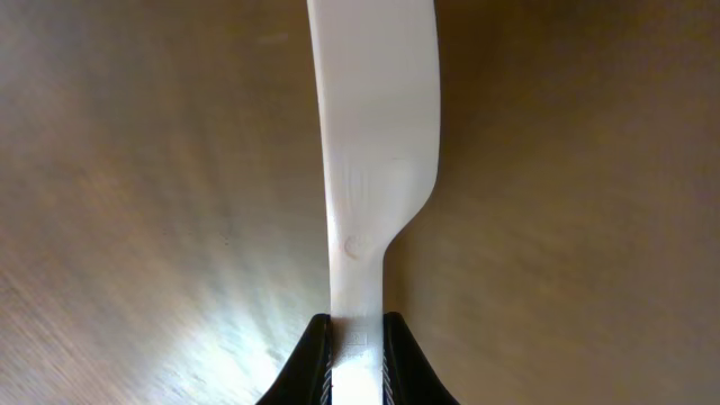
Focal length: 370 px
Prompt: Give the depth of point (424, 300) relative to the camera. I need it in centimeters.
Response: About 12.0 cm

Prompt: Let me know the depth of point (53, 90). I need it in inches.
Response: About 3.6 in

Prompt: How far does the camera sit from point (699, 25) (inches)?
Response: About 3.4 in

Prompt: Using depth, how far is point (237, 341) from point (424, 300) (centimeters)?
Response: About 6.6 cm

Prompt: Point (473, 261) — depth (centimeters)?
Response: About 11.4 cm

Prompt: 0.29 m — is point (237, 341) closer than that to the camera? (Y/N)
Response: Y

